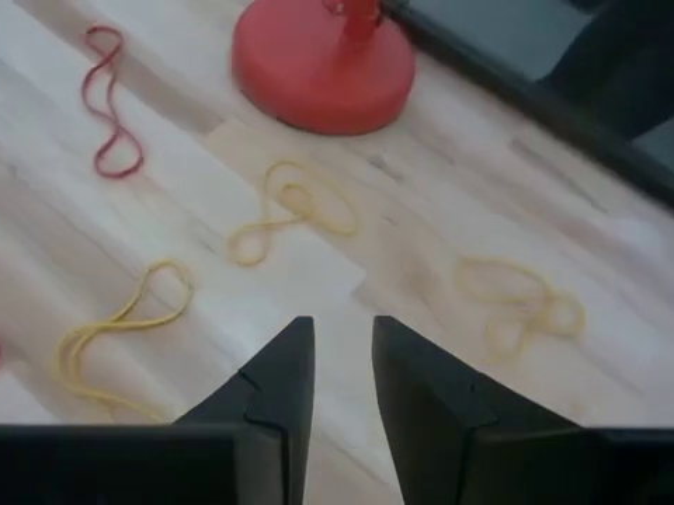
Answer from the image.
Which sits closer to the camera, the spot at pixel x=600, y=291 or the spot at pixel x=669, y=219, in this frame?
A. the spot at pixel x=600, y=291
B. the spot at pixel x=669, y=219
A
Work out how far the spot at pixel x=350, y=394 is from the camera's viewpoint.
A. 25 cm
B. 12 cm
A
I need to know: is the spot at pixel x=97, y=243 over 40 cm from the camera?
A. No
B. Yes
A
How much distance separates the camera from the spot at pixel x=23, y=375?
A. 10 cm
B. 21 cm
B
how far away is the spot at pixel x=121, y=305 from the camera in this shot
A. 24 cm
B. 143 cm
C. 44 cm
D. 79 cm
A
